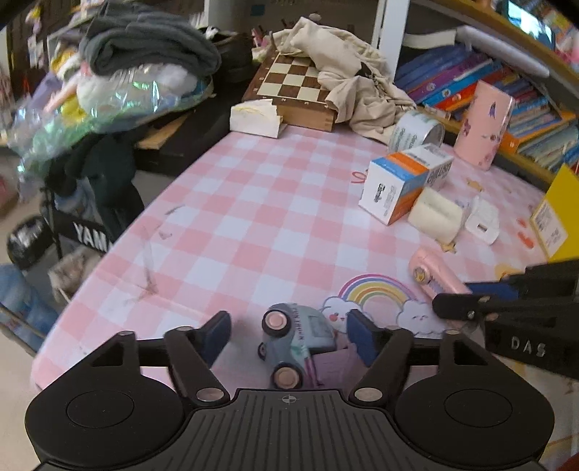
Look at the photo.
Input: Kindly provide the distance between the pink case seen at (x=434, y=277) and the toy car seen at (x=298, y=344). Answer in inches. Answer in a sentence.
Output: A string stretched from the pink case seen at (x=434, y=277) to the toy car seen at (x=298, y=344) would measure 4.8 in.
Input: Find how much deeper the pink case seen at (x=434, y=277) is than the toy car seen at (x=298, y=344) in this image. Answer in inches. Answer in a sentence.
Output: Along the optical axis, the pink case seen at (x=434, y=277) is offset behind the toy car seen at (x=298, y=344) by 2.3 in.
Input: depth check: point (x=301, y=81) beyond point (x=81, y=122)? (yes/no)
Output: Yes.
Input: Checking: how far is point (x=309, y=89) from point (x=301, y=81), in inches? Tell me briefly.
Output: The estimated distance from point (x=301, y=81) to point (x=309, y=89) is 1.0 in.
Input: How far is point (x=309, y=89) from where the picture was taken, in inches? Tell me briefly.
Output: From the lens, point (x=309, y=89) is about 15.0 in away.
